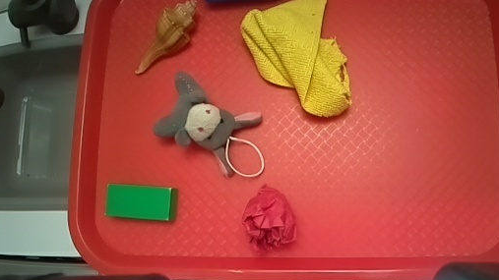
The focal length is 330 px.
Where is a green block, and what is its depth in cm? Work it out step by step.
Pixel: (141, 202)
Edges: (106, 200), (176, 205)
Apparent span = √((176 - 106)² + (205 - 200)²) = 70 px
True span ≈ 6.9 cm
Depth = focal length · true span / apparent span = 330 · 6.9 / 70 = 32.5 cm
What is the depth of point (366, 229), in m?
0.30
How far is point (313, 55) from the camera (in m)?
0.31
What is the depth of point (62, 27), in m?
0.34
